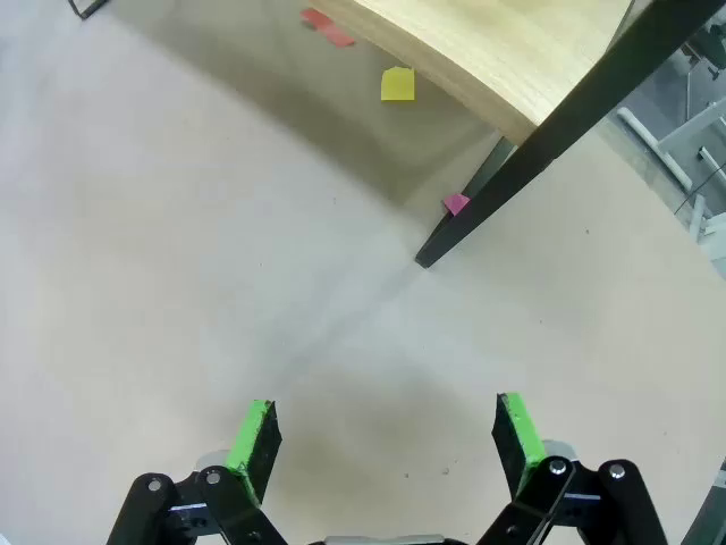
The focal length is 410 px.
Prompt: Is the surface at <694, 145> at less than 0.7 m from the camera? (Y/N)
Response: N

Prompt: Depth of the surface at <403, 148> from the viewer (m)?
Response: 0.268 m

Prompt: need distance the surface at <266, 229> to the surface at <694, 145>
Report lengths in m.
Response: 1.459 m

Prompt: Which of these is closer to the viewer: the surface at <266, 229> or the surface at <650, 126>?
Response: the surface at <266, 229>

Prompt: how far away is the surface at <682, 259> from the camera in this shot
Report lengths in m.
Response: 0.251 m

Prompt: Let me know whether the surface at <287, 254> is farther from the camera than 0.3 m. (Y/N)
Response: N

